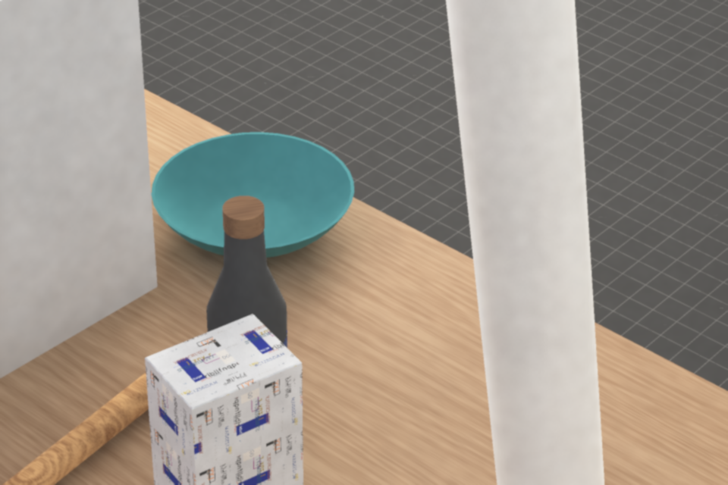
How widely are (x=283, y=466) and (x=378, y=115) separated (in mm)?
1779

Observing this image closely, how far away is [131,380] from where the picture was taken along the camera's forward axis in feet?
5.24

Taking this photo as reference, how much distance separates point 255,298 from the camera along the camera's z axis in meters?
1.43

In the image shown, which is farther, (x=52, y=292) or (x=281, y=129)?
(x=281, y=129)

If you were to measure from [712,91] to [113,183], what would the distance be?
1794 millimetres

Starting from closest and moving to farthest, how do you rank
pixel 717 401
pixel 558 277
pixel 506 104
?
1. pixel 506 104
2. pixel 558 277
3. pixel 717 401

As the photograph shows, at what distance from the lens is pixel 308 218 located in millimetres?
1773

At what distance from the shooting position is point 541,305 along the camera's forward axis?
1011 millimetres

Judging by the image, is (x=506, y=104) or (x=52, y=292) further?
(x=52, y=292)

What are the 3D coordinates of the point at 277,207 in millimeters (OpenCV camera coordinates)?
(-80, -32, 1788)

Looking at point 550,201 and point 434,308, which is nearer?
point 550,201

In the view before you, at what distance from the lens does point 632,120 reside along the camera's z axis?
313.1cm

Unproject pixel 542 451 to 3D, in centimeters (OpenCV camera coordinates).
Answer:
(9.8, 11.5, 107.1)

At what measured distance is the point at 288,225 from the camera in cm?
176.6

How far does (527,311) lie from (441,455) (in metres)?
0.53

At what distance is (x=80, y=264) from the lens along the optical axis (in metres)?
1.61

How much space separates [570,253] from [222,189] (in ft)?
2.75

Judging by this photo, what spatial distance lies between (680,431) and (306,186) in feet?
1.44

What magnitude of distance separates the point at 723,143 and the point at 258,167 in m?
1.43

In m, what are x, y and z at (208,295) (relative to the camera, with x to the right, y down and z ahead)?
(-0.134, 0.046, 1.689)

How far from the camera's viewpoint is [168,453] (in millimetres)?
1376

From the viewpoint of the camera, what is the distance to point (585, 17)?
339.0cm

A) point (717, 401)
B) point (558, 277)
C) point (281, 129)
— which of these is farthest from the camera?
point (281, 129)
